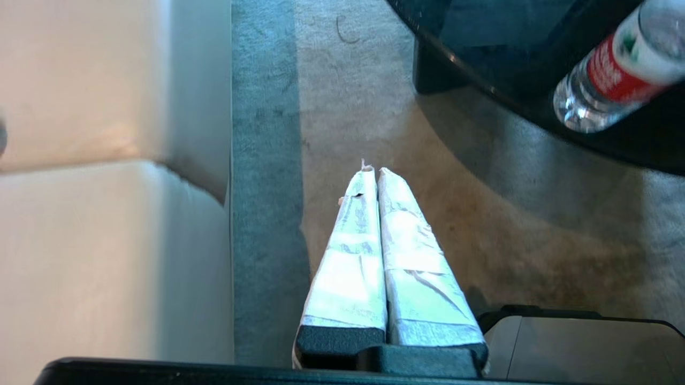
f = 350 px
Operator: Who is nearer to the camera, the surface at (602, 194) or the pale sofa at (107, 214)? Answer in JSON.
Robot: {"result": "pale sofa at (107, 214)"}
Operator: Who is nearer to the camera, the surface at (126, 222) or the surface at (550, 141)? Answer in JSON.
Robot: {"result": "surface at (126, 222)"}
Operator: Who is nearer to the camera, the surface at (546, 234) or the surface at (91, 278)? Answer in JSON.
Robot: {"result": "surface at (91, 278)"}
Operator: Who is nearer to the camera, the surface at (553, 79) or the surface at (585, 105)? Answer in JSON.
Robot: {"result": "surface at (585, 105)"}
Operator: how far the pale sofa at (107, 214) from the surface at (602, 194)
[millimeters] No need to be exact. Answer in JSON.
Robot: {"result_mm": 932}
Operator: How much distance lies between the surface at (585, 105) and the surface at (550, 141), point to point in millimeters? No need to be exact. Answer in JSON.
Robot: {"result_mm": 557}
Operator: Compute the norm of the vector from the surface at (553, 79) to the surface at (91, 278). [millimeters] No need to be exact. Answer in JSON.
Robot: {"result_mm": 514}
